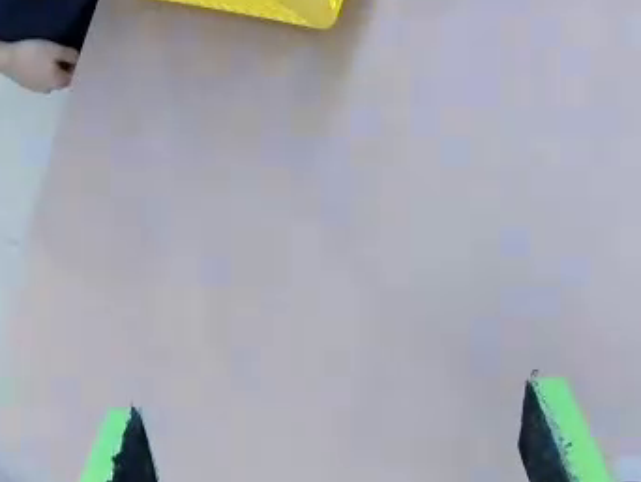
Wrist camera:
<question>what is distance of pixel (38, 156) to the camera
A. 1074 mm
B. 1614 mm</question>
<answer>B</answer>
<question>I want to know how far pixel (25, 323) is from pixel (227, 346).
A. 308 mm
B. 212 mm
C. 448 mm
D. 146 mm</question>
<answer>B</answer>
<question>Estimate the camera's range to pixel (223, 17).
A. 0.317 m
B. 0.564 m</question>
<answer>B</answer>
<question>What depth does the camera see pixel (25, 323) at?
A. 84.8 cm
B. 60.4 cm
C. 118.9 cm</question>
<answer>B</answer>
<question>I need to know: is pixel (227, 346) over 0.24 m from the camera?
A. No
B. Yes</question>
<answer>B</answer>
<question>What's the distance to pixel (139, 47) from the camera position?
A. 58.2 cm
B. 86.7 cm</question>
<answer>A</answer>
